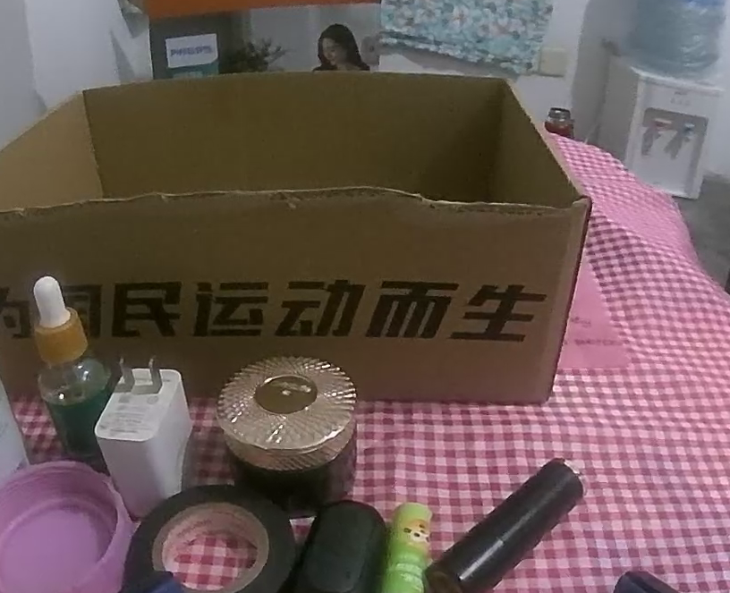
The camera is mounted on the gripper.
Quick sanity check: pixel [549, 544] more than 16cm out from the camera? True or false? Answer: True
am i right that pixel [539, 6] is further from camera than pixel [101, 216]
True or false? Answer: True
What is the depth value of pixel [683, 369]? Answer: About 34.1cm
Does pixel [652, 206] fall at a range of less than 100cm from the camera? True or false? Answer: True
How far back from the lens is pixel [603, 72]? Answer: About 178.6cm
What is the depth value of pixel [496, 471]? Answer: About 28.0cm
